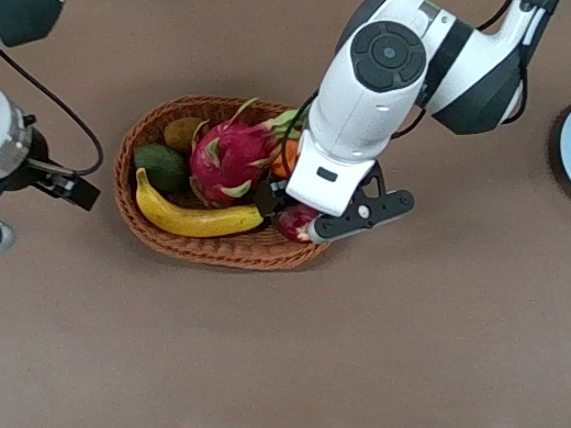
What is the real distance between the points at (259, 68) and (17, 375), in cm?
58.0
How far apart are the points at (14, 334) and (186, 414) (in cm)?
27.0
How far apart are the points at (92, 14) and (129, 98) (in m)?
0.169
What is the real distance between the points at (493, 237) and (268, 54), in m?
0.450
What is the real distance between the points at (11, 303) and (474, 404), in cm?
66.8
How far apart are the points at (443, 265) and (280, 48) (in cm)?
42.4
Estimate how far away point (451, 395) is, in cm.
99.4
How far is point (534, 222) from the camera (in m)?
1.076
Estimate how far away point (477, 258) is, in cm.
106.0
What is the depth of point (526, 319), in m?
1.026
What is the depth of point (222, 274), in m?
1.054
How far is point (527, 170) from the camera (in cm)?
110.8
